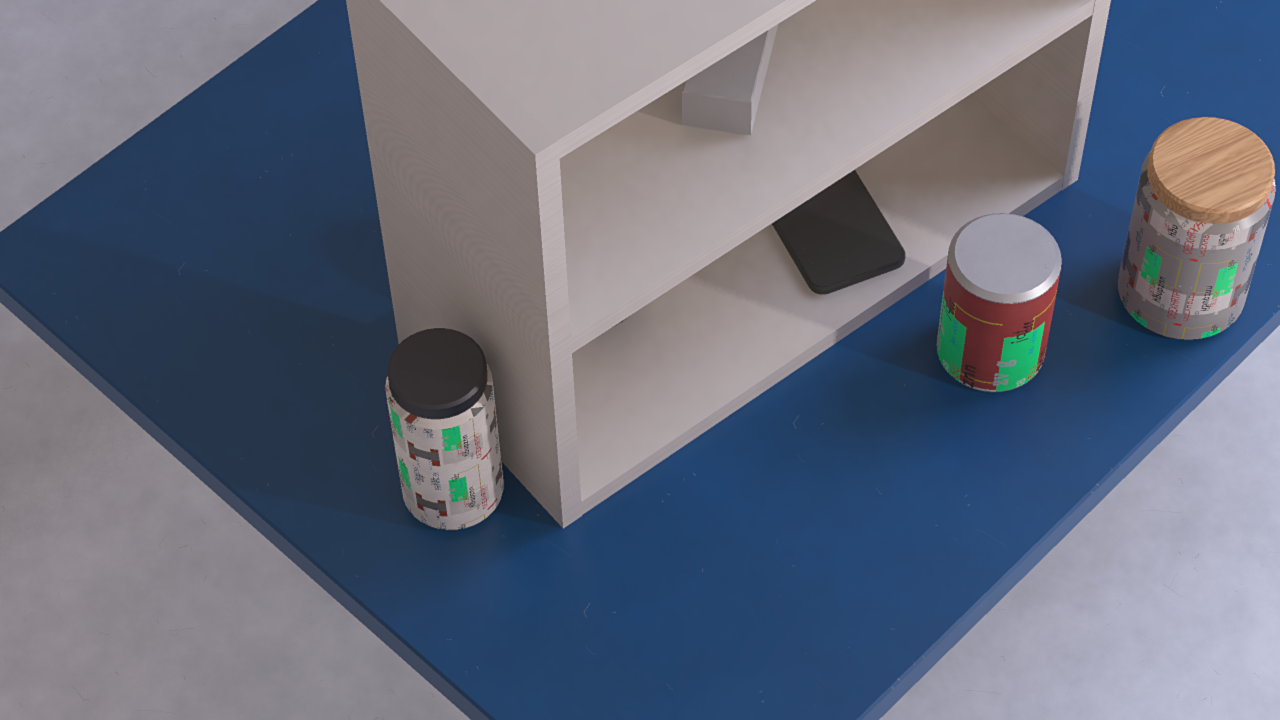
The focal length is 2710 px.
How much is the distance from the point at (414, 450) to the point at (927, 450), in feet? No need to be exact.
1 ft
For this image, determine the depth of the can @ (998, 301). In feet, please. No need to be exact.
6 ft
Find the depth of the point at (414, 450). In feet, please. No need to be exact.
6 ft
